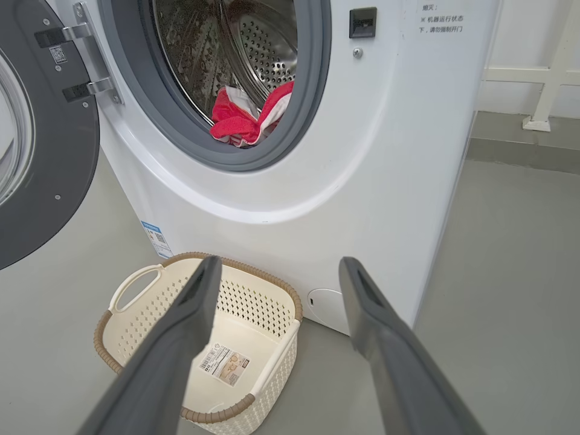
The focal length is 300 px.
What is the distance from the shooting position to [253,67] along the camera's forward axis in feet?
2.13

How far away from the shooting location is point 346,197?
1.130 ft

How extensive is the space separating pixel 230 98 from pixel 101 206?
752 millimetres

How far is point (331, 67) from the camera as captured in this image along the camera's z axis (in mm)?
289

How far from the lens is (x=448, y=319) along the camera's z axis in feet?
1.78

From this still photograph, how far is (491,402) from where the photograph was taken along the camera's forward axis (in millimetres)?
433

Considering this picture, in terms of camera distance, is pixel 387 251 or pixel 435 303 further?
pixel 435 303

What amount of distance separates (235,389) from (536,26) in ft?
3.79

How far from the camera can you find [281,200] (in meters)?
0.42

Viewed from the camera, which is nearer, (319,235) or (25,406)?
(319,235)

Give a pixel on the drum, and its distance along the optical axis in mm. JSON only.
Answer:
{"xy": [258, 41], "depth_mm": 646}

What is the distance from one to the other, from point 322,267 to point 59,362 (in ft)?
1.76

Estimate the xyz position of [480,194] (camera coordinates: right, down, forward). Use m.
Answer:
(0.497, -0.059, 0.808)

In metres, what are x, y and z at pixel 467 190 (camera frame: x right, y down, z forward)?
(0.477, -0.074, 0.830)

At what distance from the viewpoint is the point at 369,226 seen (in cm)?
35.3

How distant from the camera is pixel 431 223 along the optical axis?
0.31 metres

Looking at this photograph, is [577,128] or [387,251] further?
[577,128]

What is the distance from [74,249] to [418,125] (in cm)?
93.5
